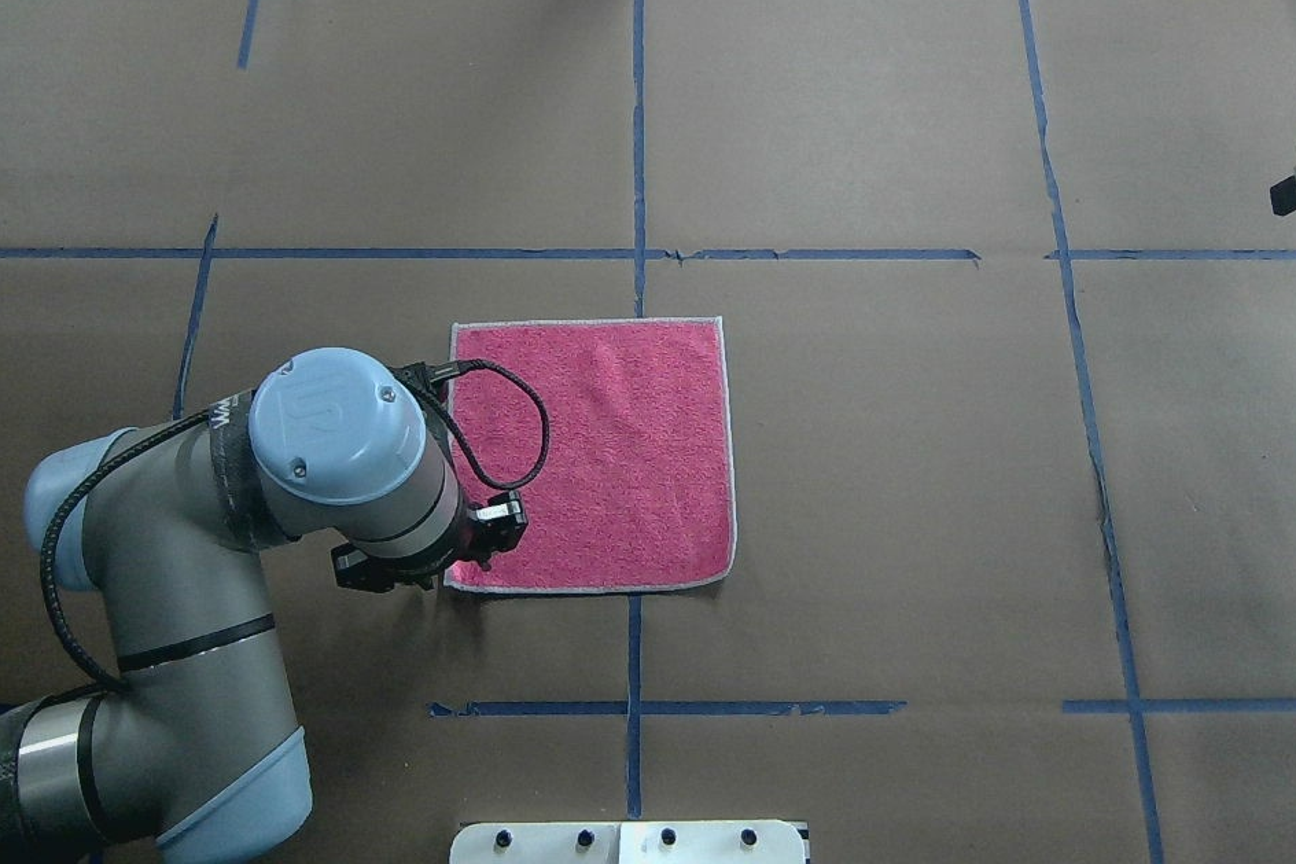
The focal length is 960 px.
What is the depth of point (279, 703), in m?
0.487
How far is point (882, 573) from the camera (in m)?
0.794
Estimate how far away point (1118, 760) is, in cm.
74.3
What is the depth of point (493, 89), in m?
0.963
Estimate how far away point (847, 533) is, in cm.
81.0
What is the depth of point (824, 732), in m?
0.752
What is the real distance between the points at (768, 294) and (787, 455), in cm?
15.6
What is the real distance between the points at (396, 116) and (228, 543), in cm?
57.2
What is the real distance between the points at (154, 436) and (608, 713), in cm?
42.0
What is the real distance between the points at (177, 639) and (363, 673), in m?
0.319
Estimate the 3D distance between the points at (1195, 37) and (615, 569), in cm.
79.9
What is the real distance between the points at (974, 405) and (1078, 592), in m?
0.176
